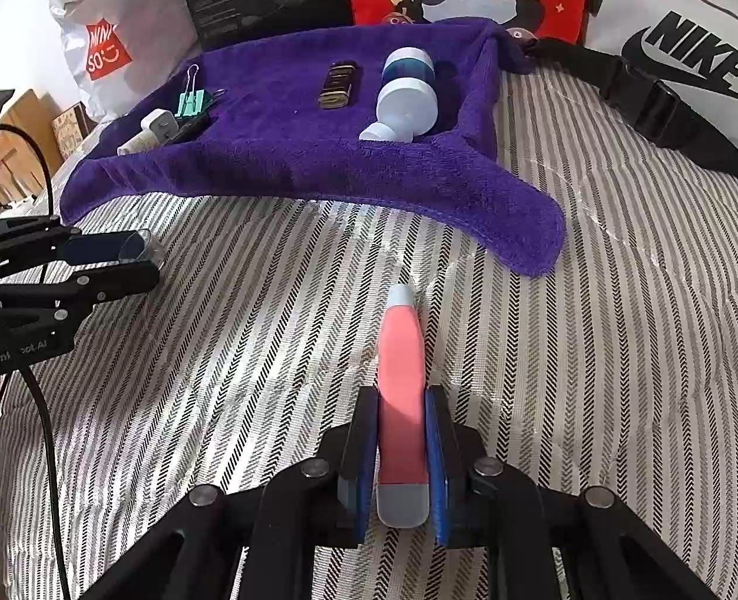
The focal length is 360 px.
### Pixel 272,471 — depth, in centimetres?
11.9

### Determine the distance from the pink tube seen at 401,353 to pixel 591,39. Give it in centimetres.
34.5

### please estimate depth for pixel 518,25
Give it in centimetres.
24.6

### How distant is pixel 231,489 from pixel 272,471, in centimetres?
1.9

### What's nearer the camera in this picture, pixel 571,293 or pixel 253,32?
pixel 571,293

### What is the depth value of the pink tube seen at 401,353, in centimetres?
12.4

### What's the distance from my viewpoint to pixel 591,39, in centimetres?
22.6

